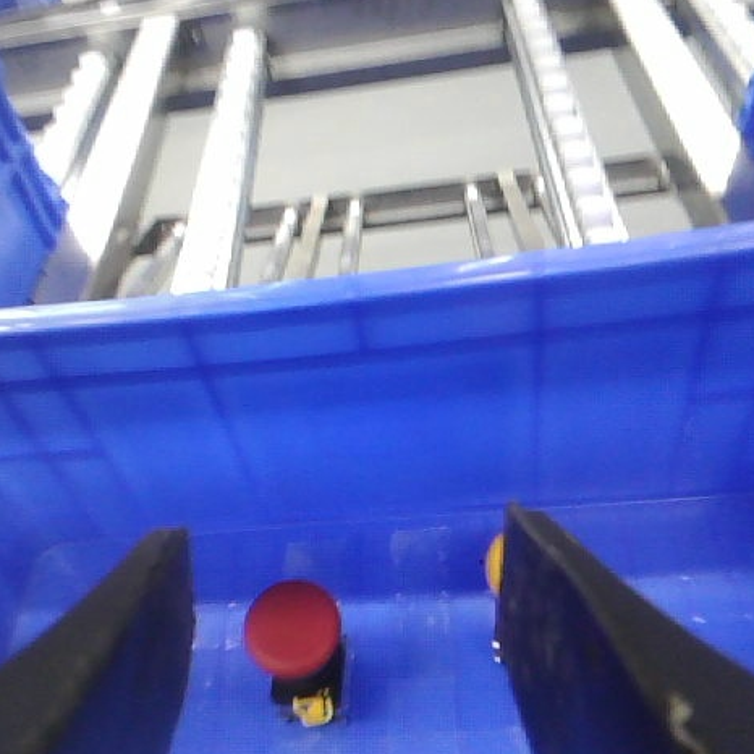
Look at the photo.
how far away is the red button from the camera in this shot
306 millimeters.
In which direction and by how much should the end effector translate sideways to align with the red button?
Left: 17 millimeters.
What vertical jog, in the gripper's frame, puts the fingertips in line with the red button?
Down: 133 millimeters.
